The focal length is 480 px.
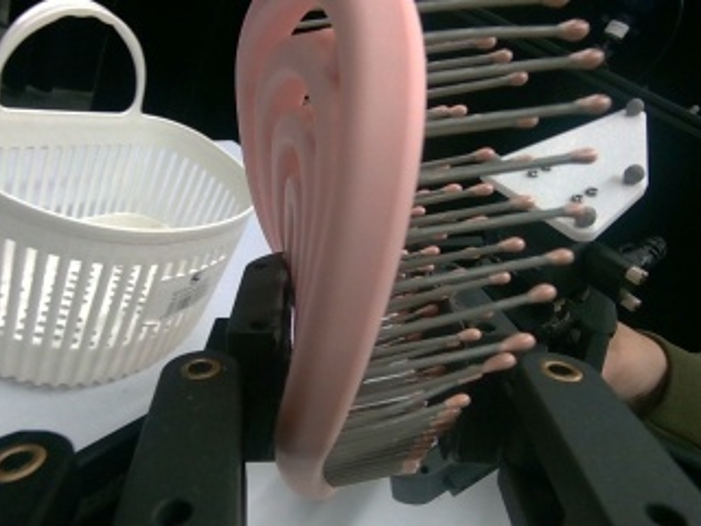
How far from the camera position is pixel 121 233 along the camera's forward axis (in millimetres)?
177

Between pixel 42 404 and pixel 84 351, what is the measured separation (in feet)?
0.109

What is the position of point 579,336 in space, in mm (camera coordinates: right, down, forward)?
(97, 31, 211)

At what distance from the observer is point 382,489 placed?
274mm

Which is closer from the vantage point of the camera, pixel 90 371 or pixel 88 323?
pixel 88 323

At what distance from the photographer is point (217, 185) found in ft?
0.991

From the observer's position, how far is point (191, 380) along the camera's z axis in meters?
0.066

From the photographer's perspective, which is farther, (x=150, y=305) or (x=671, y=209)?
(x=671, y=209)

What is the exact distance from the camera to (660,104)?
1051 mm

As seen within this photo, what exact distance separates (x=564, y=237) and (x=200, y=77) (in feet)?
4.925

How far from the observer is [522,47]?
3.697 feet

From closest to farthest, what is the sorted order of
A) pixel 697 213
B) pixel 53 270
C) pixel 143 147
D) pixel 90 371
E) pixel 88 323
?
pixel 53 270 < pixel 88 323 < pixel 90 371 < pixel 143 147 < pixel 697 213

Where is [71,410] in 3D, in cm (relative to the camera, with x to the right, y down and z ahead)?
(-13.5, 7.1, 21.7)

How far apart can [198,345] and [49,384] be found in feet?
0.306

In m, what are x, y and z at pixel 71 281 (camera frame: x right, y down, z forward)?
(-0.115, 0.008, 0.186)

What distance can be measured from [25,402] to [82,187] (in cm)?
13.0

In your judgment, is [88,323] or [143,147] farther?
[143,147]

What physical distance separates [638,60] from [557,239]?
44.29 inches

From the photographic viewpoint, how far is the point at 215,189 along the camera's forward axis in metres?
0.304

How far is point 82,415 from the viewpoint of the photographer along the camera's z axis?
218 millimetres

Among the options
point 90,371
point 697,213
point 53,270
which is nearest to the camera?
point 53,270

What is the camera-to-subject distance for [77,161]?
0.856 ft

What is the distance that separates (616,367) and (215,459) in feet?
0.928
